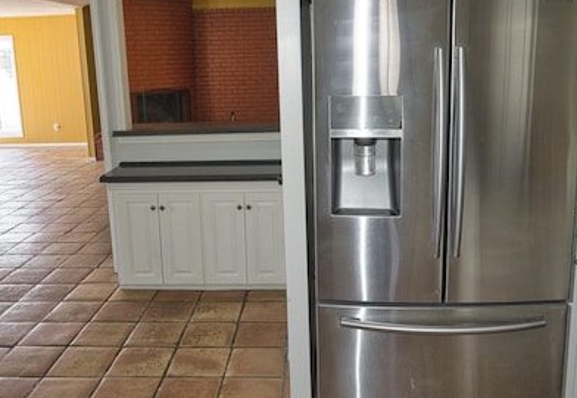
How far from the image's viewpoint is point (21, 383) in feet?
9.13

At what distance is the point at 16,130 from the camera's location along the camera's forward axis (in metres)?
10.3

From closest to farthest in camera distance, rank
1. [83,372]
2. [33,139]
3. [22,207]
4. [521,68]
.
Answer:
[521,68] → [83,372] → [22,207] → [33,139]

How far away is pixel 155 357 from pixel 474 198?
1.93 m

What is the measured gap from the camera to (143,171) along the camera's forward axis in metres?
3.74

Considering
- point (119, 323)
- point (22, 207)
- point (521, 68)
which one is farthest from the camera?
point (22, 207)

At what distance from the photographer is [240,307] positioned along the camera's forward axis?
3.54 m

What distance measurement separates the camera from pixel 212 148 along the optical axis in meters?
3.90

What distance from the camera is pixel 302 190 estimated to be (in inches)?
82.4

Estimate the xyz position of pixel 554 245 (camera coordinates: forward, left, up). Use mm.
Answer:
(1941, -950, -164)

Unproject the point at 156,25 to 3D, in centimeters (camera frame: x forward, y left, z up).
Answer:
(607, 149, 196)

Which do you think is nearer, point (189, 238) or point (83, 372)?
point (83, 372)

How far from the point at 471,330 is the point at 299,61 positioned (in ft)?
3.80

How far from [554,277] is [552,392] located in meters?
0.44

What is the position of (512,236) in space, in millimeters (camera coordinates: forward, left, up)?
(1936, -800, -132)

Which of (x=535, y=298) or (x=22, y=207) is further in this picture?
(x=22, y=207)

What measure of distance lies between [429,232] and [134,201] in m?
2.30

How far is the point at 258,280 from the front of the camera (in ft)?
12.3

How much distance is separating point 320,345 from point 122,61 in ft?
8.45

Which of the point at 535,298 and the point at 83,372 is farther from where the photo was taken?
the point at 83,372

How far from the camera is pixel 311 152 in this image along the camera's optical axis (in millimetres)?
2097

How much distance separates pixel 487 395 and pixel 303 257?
849 mm

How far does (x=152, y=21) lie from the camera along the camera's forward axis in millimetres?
5989
